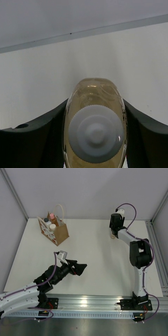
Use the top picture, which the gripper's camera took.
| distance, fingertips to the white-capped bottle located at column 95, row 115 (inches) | 3.0 |
